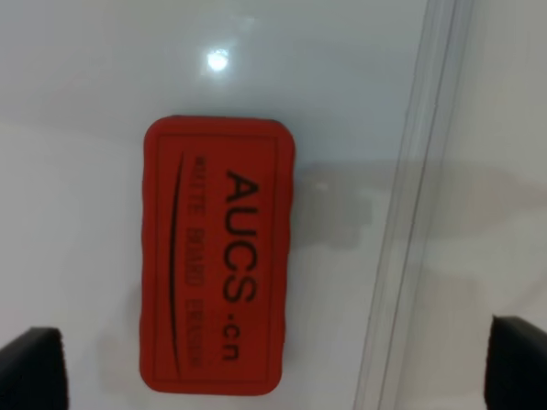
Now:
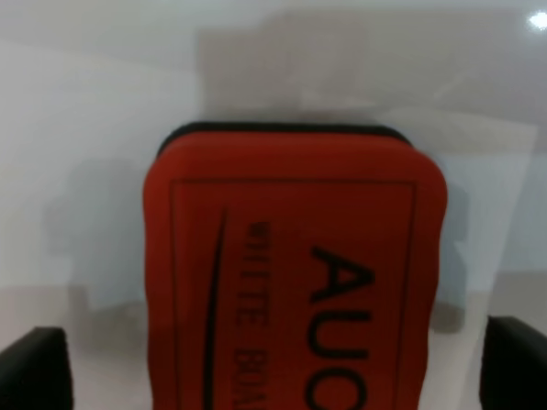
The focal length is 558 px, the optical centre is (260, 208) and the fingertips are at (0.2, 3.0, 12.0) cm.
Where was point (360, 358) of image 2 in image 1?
[252, 235]
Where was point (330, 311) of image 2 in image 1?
[236, 207]
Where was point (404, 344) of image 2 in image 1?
[273, 226]
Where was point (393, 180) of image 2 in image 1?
[265, 135]
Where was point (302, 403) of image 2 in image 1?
[222, 261]
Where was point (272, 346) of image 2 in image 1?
[206, 227]
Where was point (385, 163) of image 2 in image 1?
[261, 126]
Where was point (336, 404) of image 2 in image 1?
[240, 263]
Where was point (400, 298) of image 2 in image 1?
[271, 200]
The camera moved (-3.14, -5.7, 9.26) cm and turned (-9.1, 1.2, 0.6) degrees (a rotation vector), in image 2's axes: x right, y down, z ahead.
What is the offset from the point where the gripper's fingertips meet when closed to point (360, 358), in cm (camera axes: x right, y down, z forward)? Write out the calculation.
Same point in image 1: (252, 235)
Lens distortion: small
Without the rotation = (252, 235) rotated by (9.1, -1.2, -0.6) degrees = (240, 146)
Shift in y = 146 - 358 = -212 px
Pixels from centre = 146 - 208 = -62 px
Depth = (focal length · move down - pixels from centre · move ahead) / shift = (558 · (-5.7) - (-62) · 9.26) / (-212) = (-3180.6 - (-574.12)) / (-212) = -2606.48 / (-212) = 12.3 cm
Right of the camera = (x - centre x) · depth / focal length = (360 - 260) · 12.3 / 558 = 2.2 cm
Down from the camera = (y - centre y) · depth / focal length = (358 - 208) · 12.3 / 558 = 3.3 cm
From the fingertips = (right, down, depth) - fingertips = (2.2, 3.3, 12.3) - (0.2, 3.0, 12.0) = (2.0, 0.3, 0.3) cm
If I closed now, would that point be between the fingertips? yes
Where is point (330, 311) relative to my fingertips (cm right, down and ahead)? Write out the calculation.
Same point in image 1: (236, 207)
Lens distortion: small
Without the rotation = (236, 207) rotated by (9.1, -1.2, -0.6) degrees = (223, 118)
Shift in y = 118 - 311 = -193 px
Pixels from centre = 118 - 208 = -90 px
Depth = (focal length · move down - pixels from centre · move ahead) / shift = (558 · (-5.7) - (-90) · 9.26) / (-193) = (-3180.6 - (-833.4)) / (-193) = -2347.2 / (-193) = 12.2 cm
Right of the camera = (x - centre x) · depth / focal length = (330 - 260) · 12.2 / 558 = 1.5 cm
Down from the camera = (y - centre y) · depth / focal length = (311 - 208) · 12.2 / 558 = 2.3 cm
From the fingertips = (right, down, depth) - fingertips = (1.5, 2.3, 12.2) - (0.2, 3.0, 12.0) = (1.3, -0.7, 0.2) cm
If I closed now, would that point be between the fingertips? yes
